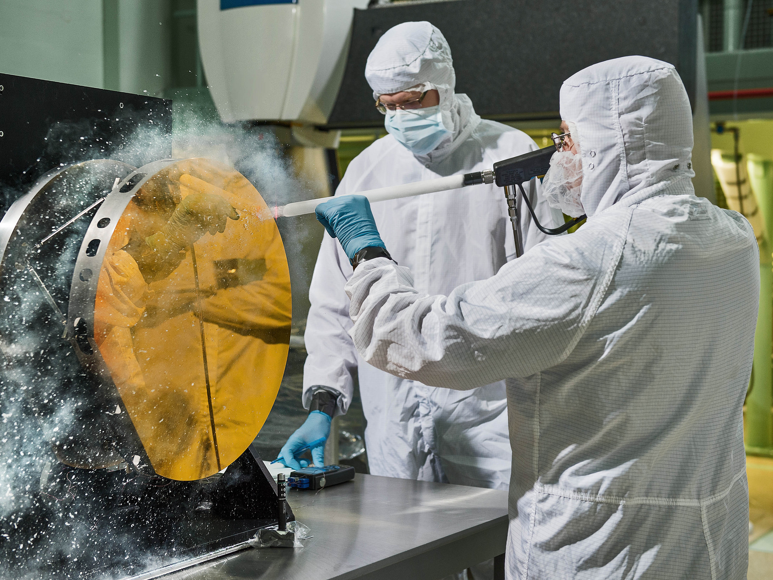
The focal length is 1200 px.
1. Estimate how far from the lens the blue face mask at column 417, row 128 is.
From the lens, the blue face mask at column 417, row 128 is about 2.49 m away.
2. Compute the norm of the vector from the blue face mask at column 417, row 128 to the man wearing glasses and mask at column 433, row 262.
Going straight from the blue face mask at column 417, row 128 to the man wearing glasses and mask at column 433, row 262 covers 0.28 m.
3. Could you tell me how far apart the white spray wand at column 393, row 192 and the blue nitrile glove at column 350, row 223 really are?
The white spray wand at column 393, row 192 and the blue nitrile glove at column 350, row 223 are 0.15 m apart.
4. What distance separates the man wearing glasses and mask at column 433, row 262 from the camera?
The depth of the man wearing glasses and mask at column 433, row 262 is 2.48 m.
5. Say which is nearer to the lens: the handheld meter device at column 320, row 477 or pixel column 620, row 338.
Between the handheld meter device at column 320, row 477 and pixel column 620, row 338, the one that comes first in depth is pixel column 620, row 338.
6. What's the camera depth reading for pixel column 505, row 86?
The camera sees pixel column 505, row 86 at a depth of 2.95 m.
